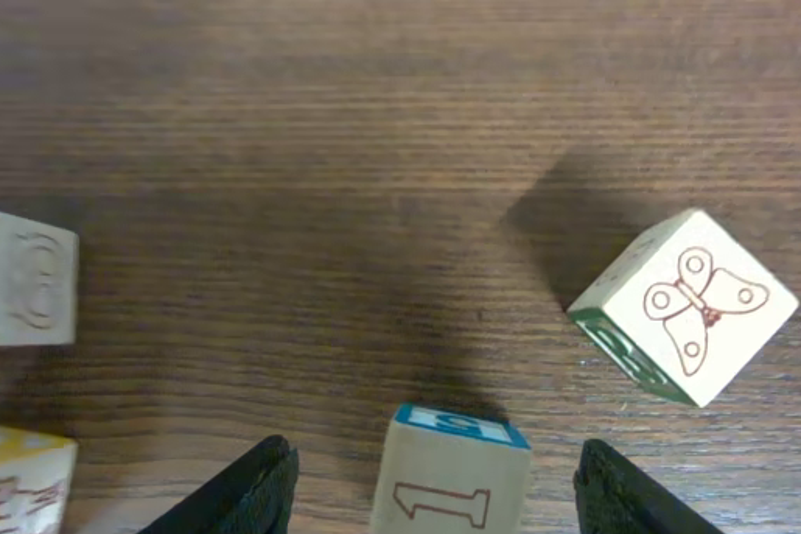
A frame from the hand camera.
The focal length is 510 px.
**Question:** How should I move — left/right, up/down — so the gripper aims at the pale wooden block at pixel (6, 254), in cm?
**Answer:** left: 10.1cm and up: 2.7cm

**Question:** How far forward until the jaws are level with the pale wooden block at pixel (6, 254), in cm?
**Answer:** roughly 3.7cm

